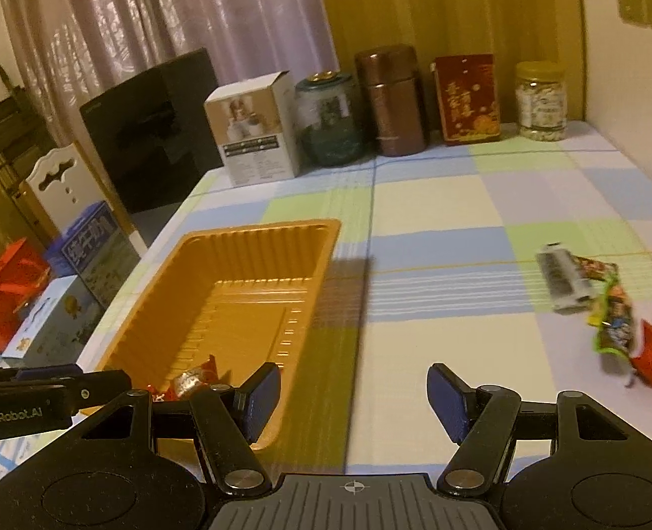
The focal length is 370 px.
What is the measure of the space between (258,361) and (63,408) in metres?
0.237

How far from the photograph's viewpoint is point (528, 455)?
199 millimetres

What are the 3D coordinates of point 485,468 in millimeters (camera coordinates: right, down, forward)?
(29, 37, 57)

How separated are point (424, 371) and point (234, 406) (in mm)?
247

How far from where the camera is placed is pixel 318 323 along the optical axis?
1.269 feet

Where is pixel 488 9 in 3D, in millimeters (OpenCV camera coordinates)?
(291, -482, 536)

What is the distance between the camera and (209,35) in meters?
1.381

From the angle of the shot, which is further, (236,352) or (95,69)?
(95,69)

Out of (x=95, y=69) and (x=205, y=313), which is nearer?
(x=205, y=313)

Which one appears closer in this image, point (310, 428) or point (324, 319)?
point (310, 428)

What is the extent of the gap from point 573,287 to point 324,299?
0.261 metres

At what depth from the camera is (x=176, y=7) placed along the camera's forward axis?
127.7 cm

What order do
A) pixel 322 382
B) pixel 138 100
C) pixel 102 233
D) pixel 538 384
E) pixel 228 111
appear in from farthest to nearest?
pixel 102 233 → pixel 138 100 → pixel 228 111 → pixel 322 382 → pixel 538 384

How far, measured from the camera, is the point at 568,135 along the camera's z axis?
58.4 centimetres

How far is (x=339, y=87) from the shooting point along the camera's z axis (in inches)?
23.69

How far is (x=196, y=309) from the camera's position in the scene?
44.7 cm

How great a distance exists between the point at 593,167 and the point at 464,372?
0.447 m

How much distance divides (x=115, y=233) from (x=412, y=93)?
0.856 m

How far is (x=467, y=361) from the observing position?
302 mm

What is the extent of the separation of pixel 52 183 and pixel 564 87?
1.621m

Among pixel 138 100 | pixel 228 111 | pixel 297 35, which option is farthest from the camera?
pixel 297 35

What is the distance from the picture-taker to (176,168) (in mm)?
920

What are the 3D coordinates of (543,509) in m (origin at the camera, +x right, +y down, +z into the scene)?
(0.034, 0.038, 0.043)
